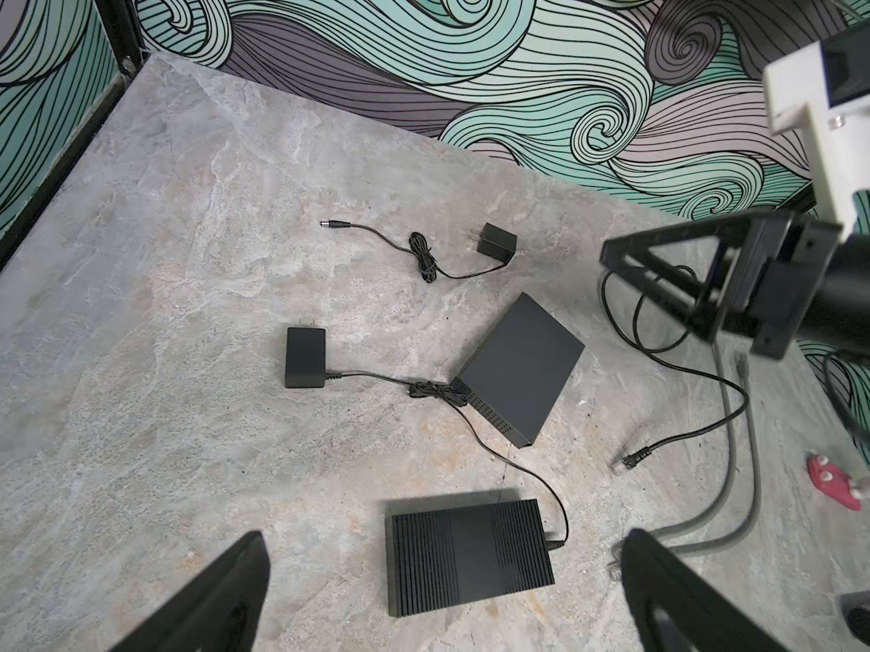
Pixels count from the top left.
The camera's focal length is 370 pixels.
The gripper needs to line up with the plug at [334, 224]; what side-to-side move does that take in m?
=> 0.130 m to the left
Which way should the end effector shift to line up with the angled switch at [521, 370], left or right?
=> Right
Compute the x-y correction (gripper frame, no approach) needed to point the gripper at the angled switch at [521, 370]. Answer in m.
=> 0.091 m to the right, 0.132 m down
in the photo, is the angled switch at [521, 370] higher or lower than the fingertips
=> Higher
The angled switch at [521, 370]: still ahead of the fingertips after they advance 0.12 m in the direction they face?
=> Yes
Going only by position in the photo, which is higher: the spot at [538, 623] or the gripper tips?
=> The gripper tips
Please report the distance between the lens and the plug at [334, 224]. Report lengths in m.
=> About 0.450 m
